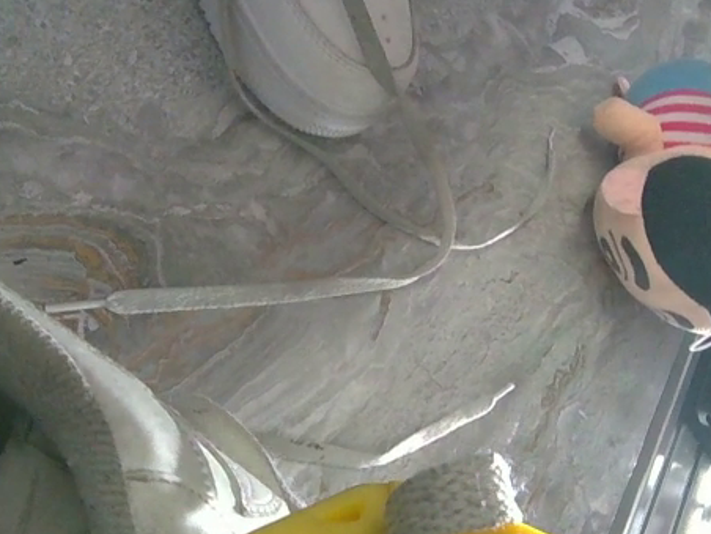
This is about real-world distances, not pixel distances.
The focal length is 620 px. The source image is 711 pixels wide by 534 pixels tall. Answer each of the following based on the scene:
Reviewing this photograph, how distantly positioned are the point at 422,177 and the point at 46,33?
0.553 ft

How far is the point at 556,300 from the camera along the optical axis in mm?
347

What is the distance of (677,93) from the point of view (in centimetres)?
36.4

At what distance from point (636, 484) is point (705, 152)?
200 millimetres

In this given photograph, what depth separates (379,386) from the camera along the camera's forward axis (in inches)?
10.59

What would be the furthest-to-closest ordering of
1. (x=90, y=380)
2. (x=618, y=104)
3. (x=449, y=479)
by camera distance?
(x=618, y=104) > (x=90, y=380) > (x=449, y=479)

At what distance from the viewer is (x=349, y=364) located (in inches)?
10.30

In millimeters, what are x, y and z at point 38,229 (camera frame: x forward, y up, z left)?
(203, 12, 103)

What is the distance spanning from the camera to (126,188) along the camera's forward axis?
22.2 centimetres

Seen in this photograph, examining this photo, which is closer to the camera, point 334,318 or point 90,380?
point 90,380

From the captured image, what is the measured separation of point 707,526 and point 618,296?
17.2 cm

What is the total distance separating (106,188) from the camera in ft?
0.71

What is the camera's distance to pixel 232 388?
23.1 centimetres

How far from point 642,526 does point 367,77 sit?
1.016 feet

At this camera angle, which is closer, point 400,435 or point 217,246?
point 217,246

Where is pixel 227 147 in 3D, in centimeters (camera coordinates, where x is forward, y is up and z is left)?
(24.7, 4.7, 5.1)

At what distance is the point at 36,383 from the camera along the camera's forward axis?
0.366 ft
